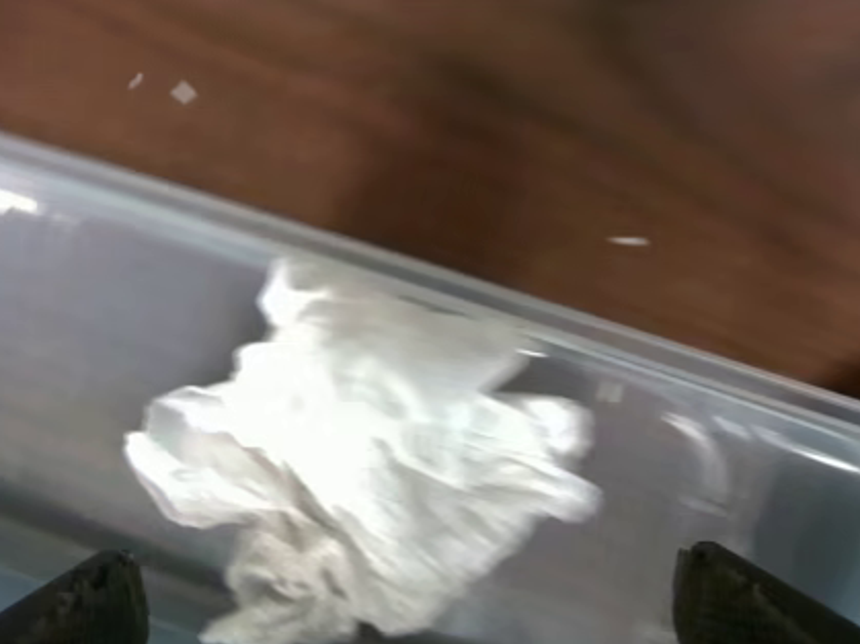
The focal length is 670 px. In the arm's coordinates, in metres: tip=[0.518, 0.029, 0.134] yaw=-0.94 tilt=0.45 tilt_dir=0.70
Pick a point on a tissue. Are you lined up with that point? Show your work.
Tissue: pixel (386, 474)
Where the gripper would land: (410, 457)
Gap right in the picture ≈ -0.006 m
Gap up in the picture ≈ -0.005 m
Picture right, in the arm's axes = (cos(yaw), sin(yaw)) = (cos(-0.94), sin(-0.94)) = (0.590, -0.808)
Picture up, in the arm's axes = (-sin(yaw), cos(yaw)) = (0.808, 0.590)
Move = gap right * picture right + gap up * picture up = -0.006 * (0.590, -0.808) + (-0.005) * (0.808, 0.590) = (-0.008, 0.002) m
Goal = tip + move = (0.518, 0.029) + (-0.008, 0.002) = (0.510, 0.031) m
Distance to move = sqrt((-0.008)^2 + 0.002^2) = 0.008 m
Lined up (within 0.02 m)? 0.008 < 0.02, so yes
